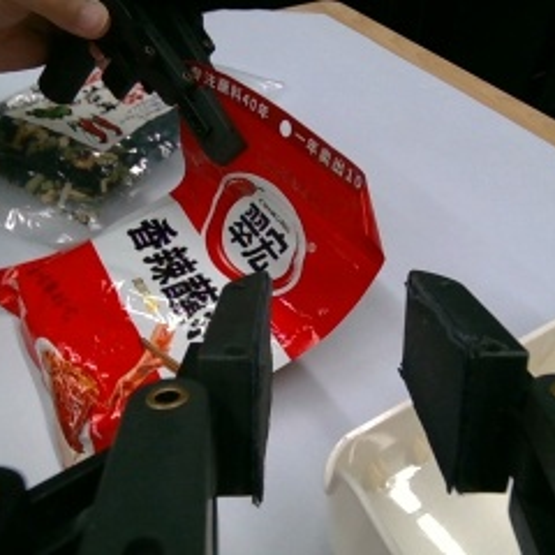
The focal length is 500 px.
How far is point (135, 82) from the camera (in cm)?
27.7
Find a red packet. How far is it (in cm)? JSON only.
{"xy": [109, 301], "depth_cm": 27.8}
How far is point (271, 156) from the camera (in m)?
0.262
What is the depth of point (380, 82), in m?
0.505
